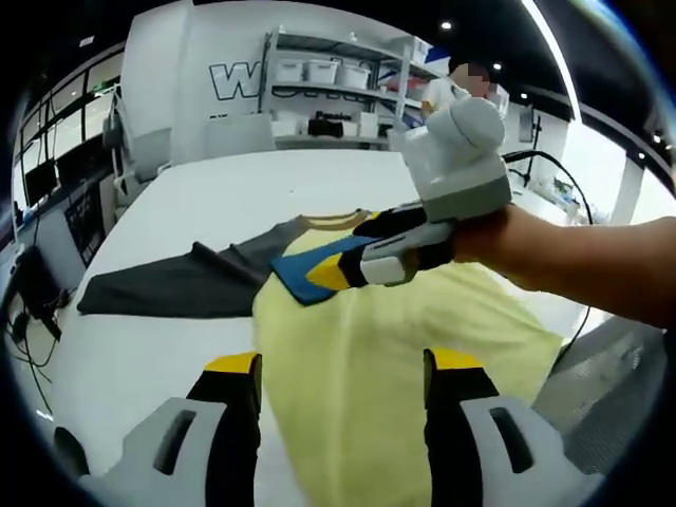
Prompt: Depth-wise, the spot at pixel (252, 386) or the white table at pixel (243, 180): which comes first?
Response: spot at pixel (252, 386)

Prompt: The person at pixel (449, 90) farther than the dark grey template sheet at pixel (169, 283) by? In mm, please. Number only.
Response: 983

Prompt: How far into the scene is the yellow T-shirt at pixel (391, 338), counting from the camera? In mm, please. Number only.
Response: 212

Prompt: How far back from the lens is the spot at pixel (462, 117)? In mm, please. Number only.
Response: 99

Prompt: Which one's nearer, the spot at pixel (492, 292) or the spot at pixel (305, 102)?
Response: spot at pixel (492, 292)

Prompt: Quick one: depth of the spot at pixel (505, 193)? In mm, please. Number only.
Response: 114

